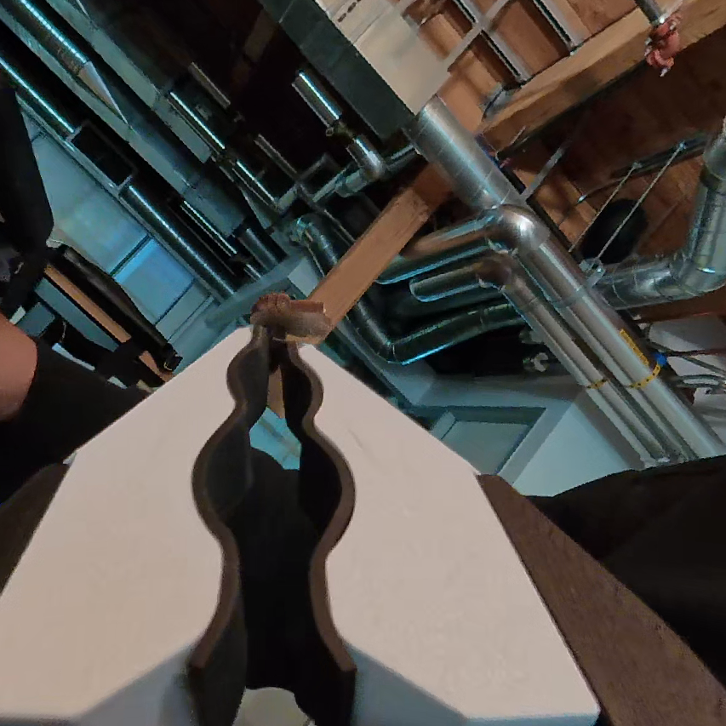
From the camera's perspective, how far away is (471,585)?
78 millimetres

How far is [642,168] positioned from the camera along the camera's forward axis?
3.443 meters

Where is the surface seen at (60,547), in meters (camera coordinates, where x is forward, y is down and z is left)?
(0.077, 0.022, 0.036)

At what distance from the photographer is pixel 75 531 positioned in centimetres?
8.0

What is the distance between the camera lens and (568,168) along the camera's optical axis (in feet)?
12.537

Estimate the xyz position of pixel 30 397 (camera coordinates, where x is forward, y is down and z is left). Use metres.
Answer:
(0.318, 0.017, 0.163)

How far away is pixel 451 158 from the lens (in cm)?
310.6

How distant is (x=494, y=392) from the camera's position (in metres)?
4.271

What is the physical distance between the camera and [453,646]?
0.071 meters

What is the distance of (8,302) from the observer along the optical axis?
159.8 cm

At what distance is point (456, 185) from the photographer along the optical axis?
3.184 meters
